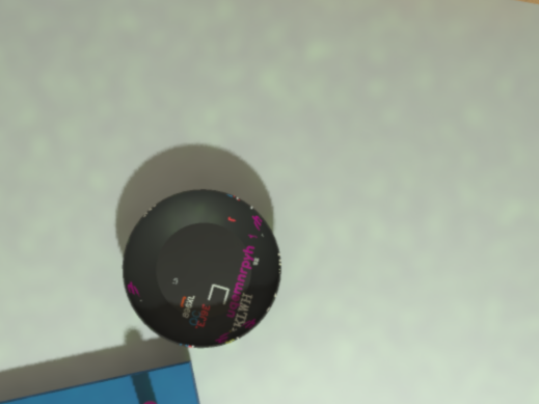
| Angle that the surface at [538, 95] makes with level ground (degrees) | 0 |
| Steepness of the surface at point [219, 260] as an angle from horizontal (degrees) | 0 |
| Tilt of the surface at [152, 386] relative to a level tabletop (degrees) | 0 |
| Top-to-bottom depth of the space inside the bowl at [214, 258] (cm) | 2 |
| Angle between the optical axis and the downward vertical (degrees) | 9 |
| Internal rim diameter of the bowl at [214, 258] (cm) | 10 |
